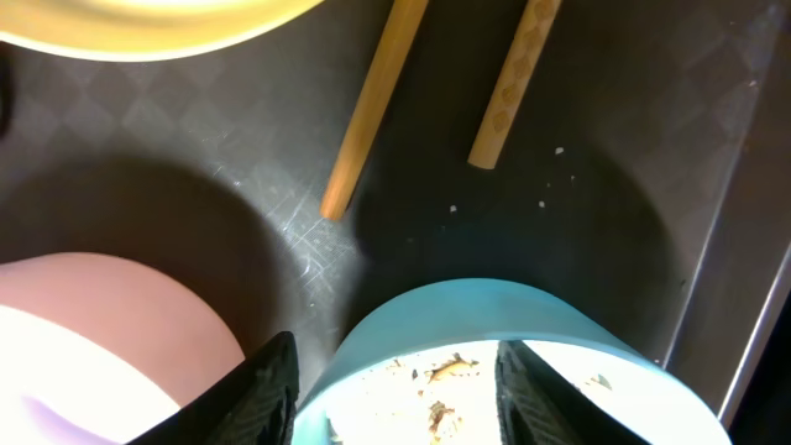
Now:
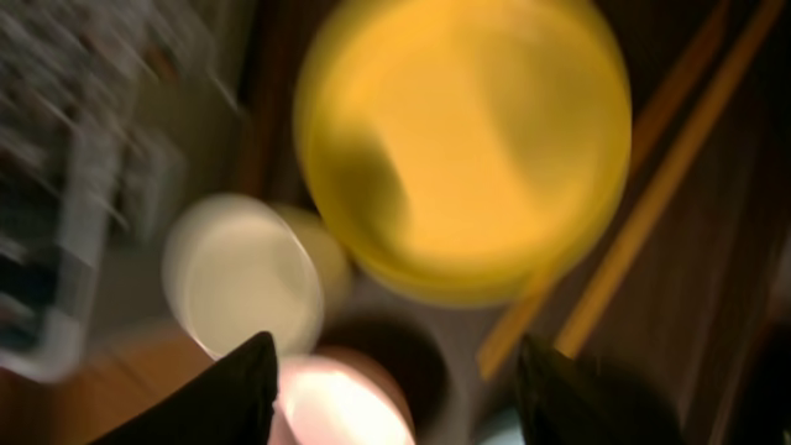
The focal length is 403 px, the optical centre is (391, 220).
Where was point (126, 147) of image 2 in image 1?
out of view
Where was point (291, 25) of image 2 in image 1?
out of view
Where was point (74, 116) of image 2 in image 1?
out of view
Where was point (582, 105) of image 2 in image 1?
out of view
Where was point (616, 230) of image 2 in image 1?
out of view
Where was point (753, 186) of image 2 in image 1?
out of view
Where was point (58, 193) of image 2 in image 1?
out of view
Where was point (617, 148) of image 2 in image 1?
out of view
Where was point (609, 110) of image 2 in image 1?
out of view
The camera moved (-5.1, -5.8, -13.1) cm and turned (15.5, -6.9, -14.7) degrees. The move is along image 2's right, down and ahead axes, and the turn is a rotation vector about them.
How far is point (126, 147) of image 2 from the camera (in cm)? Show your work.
In image 1: out of view, so can't triangulate
Estimated depth ≈ 19.3 cm
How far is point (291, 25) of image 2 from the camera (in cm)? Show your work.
In image 1: out of view, so can't triangulate
Estimated depth ≈ 26.5 cm
